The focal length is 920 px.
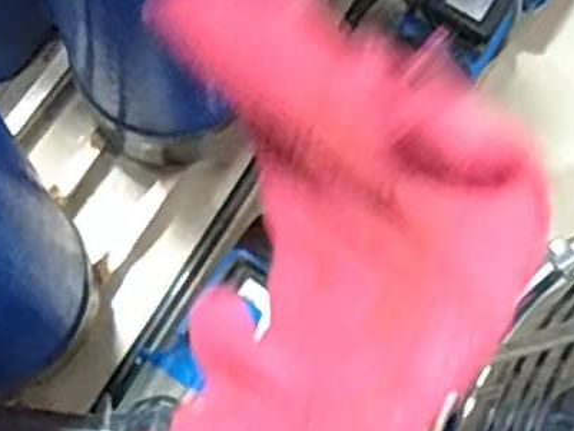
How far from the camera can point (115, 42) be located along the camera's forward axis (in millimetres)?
1062

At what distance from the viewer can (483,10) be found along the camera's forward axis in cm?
113.0

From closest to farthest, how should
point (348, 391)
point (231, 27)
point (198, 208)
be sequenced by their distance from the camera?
point (348, 391), point (231, 27), point (198, 208)

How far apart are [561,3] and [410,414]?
1.25 m

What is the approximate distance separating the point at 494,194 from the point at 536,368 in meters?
0.47

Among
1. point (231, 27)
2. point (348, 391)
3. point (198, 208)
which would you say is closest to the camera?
point (348, 391)

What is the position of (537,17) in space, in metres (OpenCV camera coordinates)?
(0.393, -0.312, 1.471)

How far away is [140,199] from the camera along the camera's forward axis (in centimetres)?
129.0

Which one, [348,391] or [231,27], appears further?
[231,27]

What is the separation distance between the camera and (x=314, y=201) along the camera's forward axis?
0.46 meters

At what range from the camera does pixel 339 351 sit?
39.1 cm

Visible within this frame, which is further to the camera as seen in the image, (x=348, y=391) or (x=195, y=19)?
(x=195, y=19)

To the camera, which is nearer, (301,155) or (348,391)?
(348,391)

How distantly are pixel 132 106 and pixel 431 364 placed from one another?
32.90 inches

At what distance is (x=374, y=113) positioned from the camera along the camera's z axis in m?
0.40

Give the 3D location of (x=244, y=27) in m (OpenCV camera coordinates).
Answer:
(-0.020, -0.087, 0.423)

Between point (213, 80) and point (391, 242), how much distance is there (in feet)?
0.37

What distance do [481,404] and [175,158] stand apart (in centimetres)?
54.1

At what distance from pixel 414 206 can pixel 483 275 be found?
0.04 metres

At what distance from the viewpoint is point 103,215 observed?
1318mm

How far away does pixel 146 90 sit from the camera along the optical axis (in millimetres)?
1117

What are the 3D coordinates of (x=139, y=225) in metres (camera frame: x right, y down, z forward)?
(-0.208, 0.014, 1.290)

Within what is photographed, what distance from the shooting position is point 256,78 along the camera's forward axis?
0.43 m
